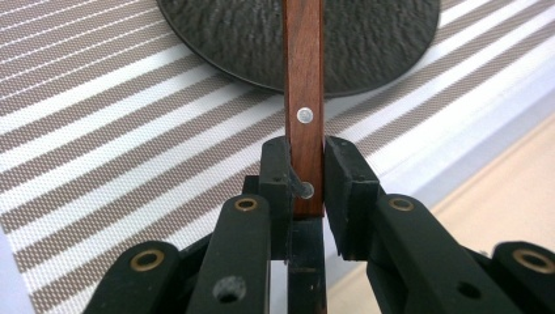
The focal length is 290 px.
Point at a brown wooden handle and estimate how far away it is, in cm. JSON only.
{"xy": [310, 59], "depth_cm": 9.5}
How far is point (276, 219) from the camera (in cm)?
7.6
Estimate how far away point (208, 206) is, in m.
0.162
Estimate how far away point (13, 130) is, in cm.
16.3
